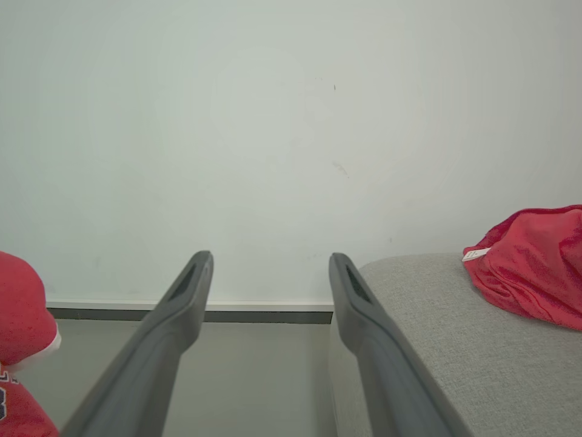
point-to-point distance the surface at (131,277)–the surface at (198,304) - 81.8 cm
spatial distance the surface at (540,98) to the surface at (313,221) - 52.5 cm
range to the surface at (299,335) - 78.8 cm
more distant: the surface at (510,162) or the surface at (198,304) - The surface at (510,162)
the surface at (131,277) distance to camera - 78.2 cm
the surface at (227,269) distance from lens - 77.3 cm
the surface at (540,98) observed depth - 62.0 cm
